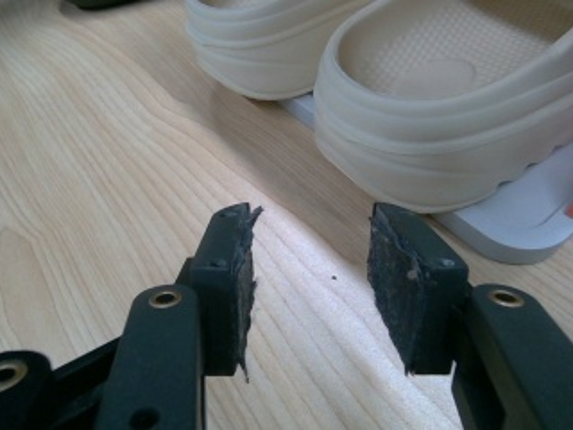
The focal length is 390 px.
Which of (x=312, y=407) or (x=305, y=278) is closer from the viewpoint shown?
(x=312, y=407)

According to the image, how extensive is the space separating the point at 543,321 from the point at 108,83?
0.295 m

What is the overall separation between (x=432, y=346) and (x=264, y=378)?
8.7 cm

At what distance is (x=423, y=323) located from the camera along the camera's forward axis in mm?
78

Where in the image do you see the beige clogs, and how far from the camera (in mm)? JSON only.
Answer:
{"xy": [455, 115], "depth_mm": 126}

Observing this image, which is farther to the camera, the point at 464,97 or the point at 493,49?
the point at 493,49

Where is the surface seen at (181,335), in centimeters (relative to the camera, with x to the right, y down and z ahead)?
(-1.7, 2.0, 6.3)

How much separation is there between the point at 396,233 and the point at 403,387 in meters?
0.079

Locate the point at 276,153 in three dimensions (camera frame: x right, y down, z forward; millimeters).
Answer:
(-5, -34, 213)

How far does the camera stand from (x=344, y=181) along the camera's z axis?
19.6cm

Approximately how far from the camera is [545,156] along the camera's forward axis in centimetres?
16.6

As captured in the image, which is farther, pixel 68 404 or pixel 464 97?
pixel 464 97

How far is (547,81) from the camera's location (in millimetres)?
131

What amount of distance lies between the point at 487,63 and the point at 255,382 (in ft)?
0.539

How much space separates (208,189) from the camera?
207 millimetres

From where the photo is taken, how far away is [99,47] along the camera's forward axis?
30.8 centimetres

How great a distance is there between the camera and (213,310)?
7.6 cm

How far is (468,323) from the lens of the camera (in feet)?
0.240
